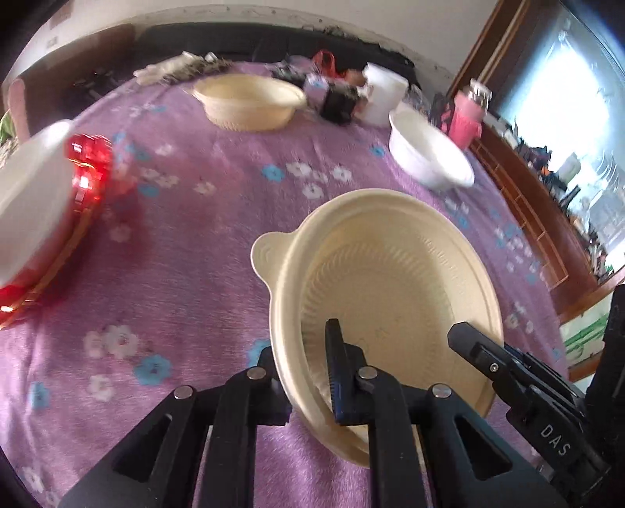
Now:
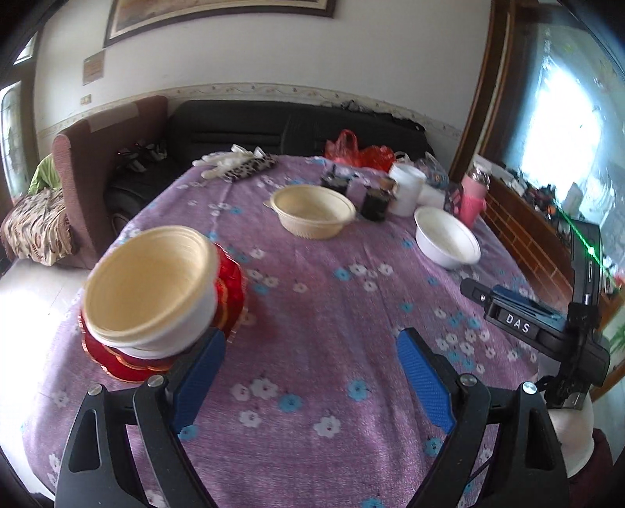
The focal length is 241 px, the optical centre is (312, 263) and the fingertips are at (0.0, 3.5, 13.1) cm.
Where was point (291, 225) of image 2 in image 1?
[215, 114]
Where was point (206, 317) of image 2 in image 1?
[43, 227]
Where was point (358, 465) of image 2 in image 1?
[261, 486]
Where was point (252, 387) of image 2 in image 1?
[106, 338]
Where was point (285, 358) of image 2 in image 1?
[155, 293]
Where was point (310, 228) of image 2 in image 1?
[237, 111]
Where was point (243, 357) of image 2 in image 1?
[102, 290]
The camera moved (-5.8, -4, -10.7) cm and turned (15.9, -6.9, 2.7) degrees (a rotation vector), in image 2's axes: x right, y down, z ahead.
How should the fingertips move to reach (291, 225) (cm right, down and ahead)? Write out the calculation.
Match in image 1: (215, 114)
Lens distortion: too large to triangulate
Depth by eye ≈ 37.9 cm
Right of the camera = (x - centre x) · depth / focal length = (291 - 312) · 37.9 / 241 = -3.3 cm
Down from the camera = (y - centre y) · depth / focal length = (225 - 263) · 37.9 / 241 = -6.0 cm
Offset = (right, down, depth) - fingertips = (-3.3, -6.0, 37.9) - (0.0, 3.5, 13.1) = (-3.3, -9.5, 24.8) cm
Between the fingers? no
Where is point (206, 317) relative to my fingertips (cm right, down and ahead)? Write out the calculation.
Match in image 1: (43, 227)
Lens distortion: too large to triangulate
Depth by eye ≈ 20.4 cm
Right of the camera ≈ -9.8 cm
Down from the camera ≈ 5.1 cm
Offset = (right, down, depth) - fingertips = (-9.8, 5.1, 20.4) - (0.0, 3.5, 13.1) = (-9.8, 1.6, 7.3) cm
Between the fingers? no
